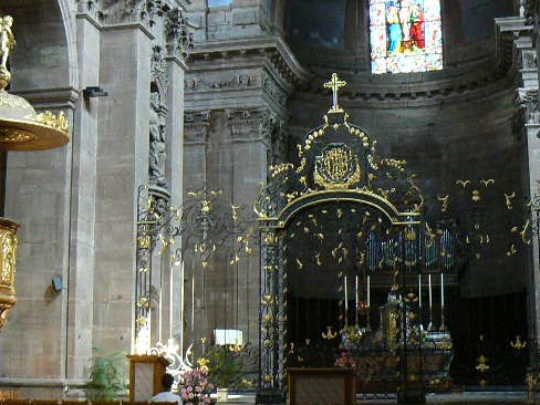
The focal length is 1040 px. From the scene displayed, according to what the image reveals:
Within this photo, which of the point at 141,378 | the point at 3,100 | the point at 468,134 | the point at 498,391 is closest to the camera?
the point at 3,100

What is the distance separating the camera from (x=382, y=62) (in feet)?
120

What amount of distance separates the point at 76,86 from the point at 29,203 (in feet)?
7.55

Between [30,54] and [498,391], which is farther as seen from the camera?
[498,391]

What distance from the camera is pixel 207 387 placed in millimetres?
17673

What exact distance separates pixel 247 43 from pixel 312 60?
591cm

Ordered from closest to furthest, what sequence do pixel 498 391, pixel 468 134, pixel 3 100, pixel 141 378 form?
pixel 3 100 < pixel 141 378 < pixel 498 391 < pixel 468 134

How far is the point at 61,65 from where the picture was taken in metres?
18.9

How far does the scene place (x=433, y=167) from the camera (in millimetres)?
34906

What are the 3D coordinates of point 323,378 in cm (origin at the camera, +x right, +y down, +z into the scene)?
(93, 305, 1795)

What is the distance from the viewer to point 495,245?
33.1 meters

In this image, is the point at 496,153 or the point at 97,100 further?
the point at 496,153

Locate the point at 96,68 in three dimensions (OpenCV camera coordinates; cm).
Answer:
(-331, -257, 1971)

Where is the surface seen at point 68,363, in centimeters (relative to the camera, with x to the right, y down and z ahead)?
(-349, 278, 1785)

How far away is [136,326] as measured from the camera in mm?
19058

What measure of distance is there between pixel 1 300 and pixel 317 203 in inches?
295

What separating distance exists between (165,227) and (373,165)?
439 centimetres

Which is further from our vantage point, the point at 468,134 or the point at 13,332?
the point at 468,134

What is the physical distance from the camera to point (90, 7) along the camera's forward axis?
1948 centimetres

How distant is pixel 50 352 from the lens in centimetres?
1781

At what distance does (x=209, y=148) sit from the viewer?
3099 centimetres

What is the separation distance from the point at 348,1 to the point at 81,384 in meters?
22.3

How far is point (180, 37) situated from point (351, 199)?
579 centimetres
